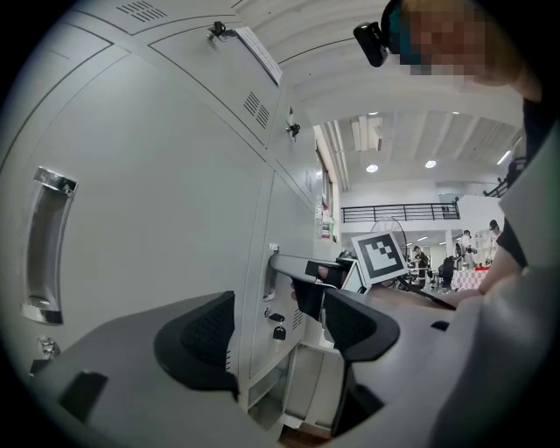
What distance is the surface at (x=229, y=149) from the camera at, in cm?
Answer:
16.6 cm
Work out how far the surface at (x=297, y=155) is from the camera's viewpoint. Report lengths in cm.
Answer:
37.8 cm
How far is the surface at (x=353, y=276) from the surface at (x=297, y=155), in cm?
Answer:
36.6 cm
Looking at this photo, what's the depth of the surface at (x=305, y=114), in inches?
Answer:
19.6 in
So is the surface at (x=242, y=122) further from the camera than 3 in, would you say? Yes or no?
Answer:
yes
